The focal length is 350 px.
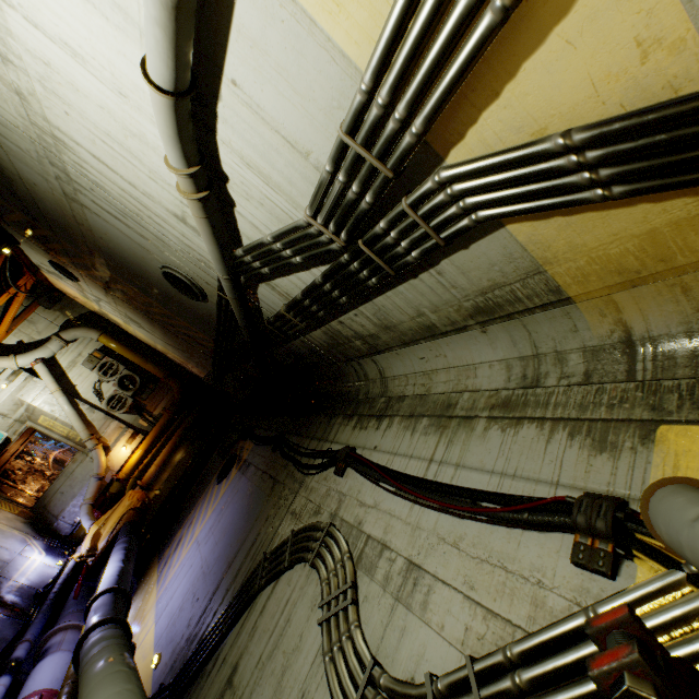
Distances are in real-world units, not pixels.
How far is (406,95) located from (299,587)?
14.1ft

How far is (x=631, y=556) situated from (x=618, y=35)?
7.33ft

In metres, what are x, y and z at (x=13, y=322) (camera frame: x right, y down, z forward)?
(-12.46, -0.99, 12.97)

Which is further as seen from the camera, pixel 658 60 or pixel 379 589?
pixel 379 589

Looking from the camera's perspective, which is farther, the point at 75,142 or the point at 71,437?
the point at 71,437

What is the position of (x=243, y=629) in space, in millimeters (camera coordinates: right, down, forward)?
(-1237, 3253, 4059)

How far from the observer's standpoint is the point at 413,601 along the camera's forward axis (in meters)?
2.52

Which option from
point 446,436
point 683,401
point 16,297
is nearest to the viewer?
point 683,401

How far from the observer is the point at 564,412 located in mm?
2473

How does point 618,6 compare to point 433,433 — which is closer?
point 618,6

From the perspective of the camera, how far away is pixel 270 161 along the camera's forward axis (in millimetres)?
2693

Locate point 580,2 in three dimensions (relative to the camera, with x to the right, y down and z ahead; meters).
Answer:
(0.85, -1.28, 1.29)

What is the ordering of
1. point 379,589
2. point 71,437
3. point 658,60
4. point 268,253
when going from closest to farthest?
point 658,60 < point 379,589 < point 268,253 < point 71,437

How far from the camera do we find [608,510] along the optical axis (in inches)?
70.7

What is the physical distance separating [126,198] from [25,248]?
8762mm

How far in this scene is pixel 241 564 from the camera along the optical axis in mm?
5125

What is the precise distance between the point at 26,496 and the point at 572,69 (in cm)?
1945

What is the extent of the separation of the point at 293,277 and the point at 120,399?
13274 millimetres

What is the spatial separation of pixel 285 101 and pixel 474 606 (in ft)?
11.1

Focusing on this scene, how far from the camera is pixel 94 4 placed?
7.48 ft

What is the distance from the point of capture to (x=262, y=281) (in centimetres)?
450

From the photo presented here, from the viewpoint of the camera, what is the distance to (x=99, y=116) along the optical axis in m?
3.24

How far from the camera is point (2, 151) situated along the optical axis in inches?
197
